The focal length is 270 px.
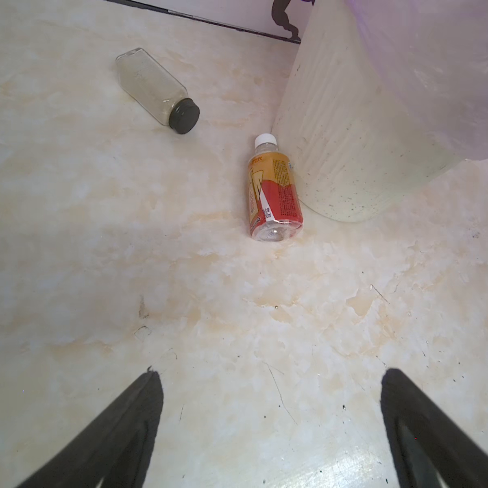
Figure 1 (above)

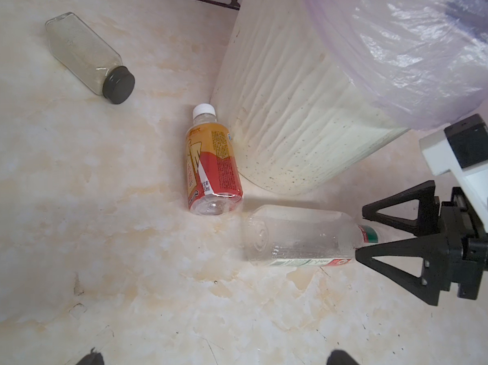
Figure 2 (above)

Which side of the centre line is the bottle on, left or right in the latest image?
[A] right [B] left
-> B
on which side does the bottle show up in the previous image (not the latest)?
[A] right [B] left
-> B
